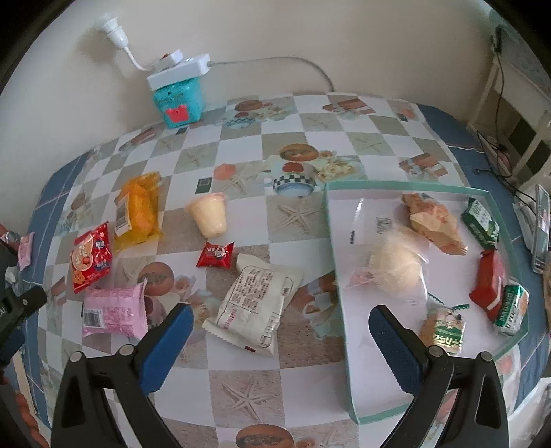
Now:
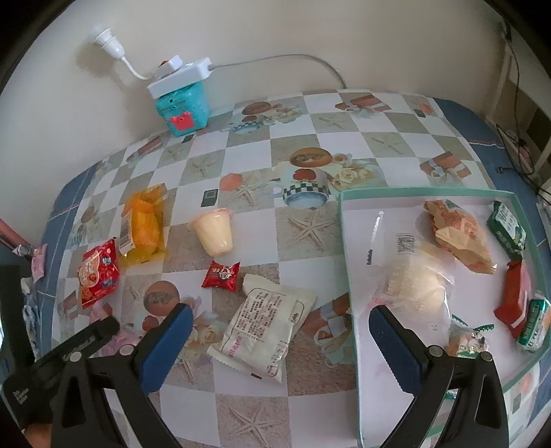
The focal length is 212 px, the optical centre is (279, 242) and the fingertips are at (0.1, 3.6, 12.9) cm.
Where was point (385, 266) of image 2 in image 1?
[365, 245]
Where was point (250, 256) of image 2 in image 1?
[242, 238]
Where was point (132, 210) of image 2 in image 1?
[129, 194]
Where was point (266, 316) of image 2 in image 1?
[259, 290]
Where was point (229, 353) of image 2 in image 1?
[225, 326]
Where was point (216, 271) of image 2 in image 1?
[211, 250]
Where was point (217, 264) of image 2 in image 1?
[212, 244]
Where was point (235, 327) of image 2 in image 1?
[230, 301]
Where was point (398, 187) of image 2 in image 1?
[378, 180]
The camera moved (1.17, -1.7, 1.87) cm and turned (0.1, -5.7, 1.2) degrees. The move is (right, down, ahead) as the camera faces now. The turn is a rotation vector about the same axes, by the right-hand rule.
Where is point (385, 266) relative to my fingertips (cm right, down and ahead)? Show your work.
In image 1: (365, 245)
Lens distortion: too large to triangulate
Estimated depth ≈ 13.8 cm
Right of the camera ≈ 7.6 cm
Down from the camera ≈ 1.7 cm
From the fingertips = (right, down, depth) - fingertips = (7.6, 1.7, 13.8) - (0.1, 3.6, 12.9) = (7.5, -1.9, 0.9) cm
Is that point where the fingertips would close? no
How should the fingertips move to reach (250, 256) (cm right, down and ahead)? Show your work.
In image 1: (242, 238)
Lens distortion: small
Corrected for the turn = (242, 238) rotated by (-0.1, 5.7, -1.2) degrees = (263, 239)
Parallax in y = 239 - 256 = -17 px
Pixels from centre = 239 - 242 = -3 px
Depth = (focal length · move down - pixels from centre · move ahead) / parallax = (212 · (-1.7) - (-3) · 1.87) / (-17) = (-360.4 - (-5.61)) / (-17) = -354.79 / (-17) = 20.9 cm
Right of the camera = (x - centre x) · depth / focal length = (250 - 279) · 20.9 / 212 = -2.9 cm
Down from the camera = (y - centre y) · depth / focal length = (256 - 242) · 20.9 / 212 = 1.4 cm
From the fingertips = (right, down, depth) - fingertips = (-2.9, 1.4, 20.9) - (0.1, 3.6, 12.9) = (-3.0, -2.2, 8.0) cm
Is that point where the fingertips would close? no
